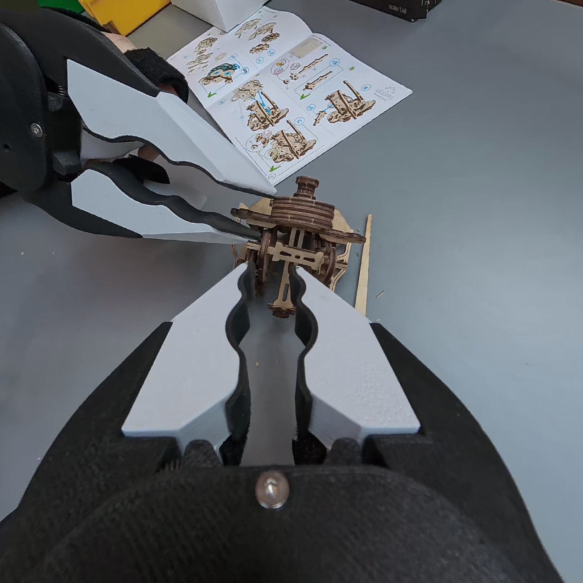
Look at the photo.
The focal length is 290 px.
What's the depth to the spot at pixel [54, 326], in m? 0.239
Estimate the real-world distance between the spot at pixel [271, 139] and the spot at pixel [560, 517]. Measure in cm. 30.1
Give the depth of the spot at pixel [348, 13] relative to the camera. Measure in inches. 12.0
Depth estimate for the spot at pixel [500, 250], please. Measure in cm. 17.5
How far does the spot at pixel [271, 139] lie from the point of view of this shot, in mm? 261
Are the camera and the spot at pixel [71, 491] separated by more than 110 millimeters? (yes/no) No
